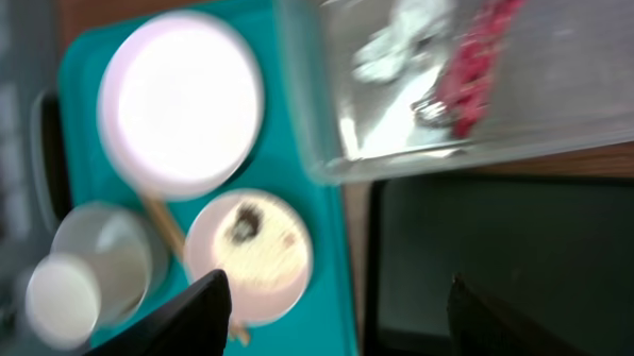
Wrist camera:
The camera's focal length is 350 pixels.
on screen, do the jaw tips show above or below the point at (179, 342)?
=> above
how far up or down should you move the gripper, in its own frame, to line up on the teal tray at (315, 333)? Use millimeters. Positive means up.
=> -233
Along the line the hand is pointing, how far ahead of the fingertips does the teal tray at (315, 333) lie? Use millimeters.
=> 176
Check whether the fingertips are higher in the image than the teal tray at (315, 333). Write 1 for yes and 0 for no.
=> 1
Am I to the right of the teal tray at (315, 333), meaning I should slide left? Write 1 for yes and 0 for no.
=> 1
